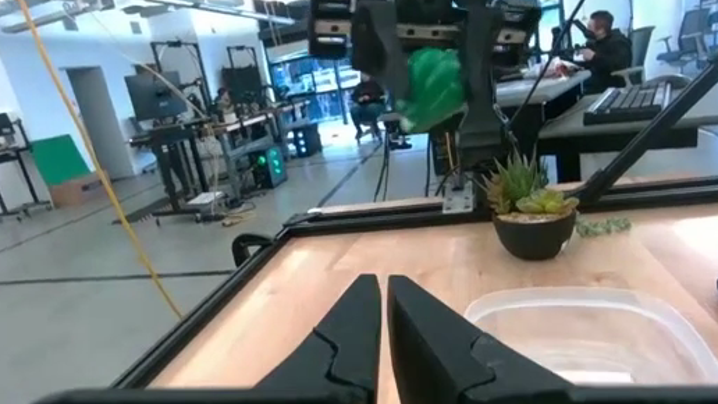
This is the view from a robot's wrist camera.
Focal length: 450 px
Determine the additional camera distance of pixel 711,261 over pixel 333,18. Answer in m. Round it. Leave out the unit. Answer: 0.14
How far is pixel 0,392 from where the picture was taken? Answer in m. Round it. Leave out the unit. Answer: 2.07
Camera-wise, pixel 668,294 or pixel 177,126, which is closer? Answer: pixel 668,294
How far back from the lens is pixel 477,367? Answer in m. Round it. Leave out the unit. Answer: 0.06
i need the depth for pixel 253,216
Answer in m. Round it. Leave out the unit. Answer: 4.00
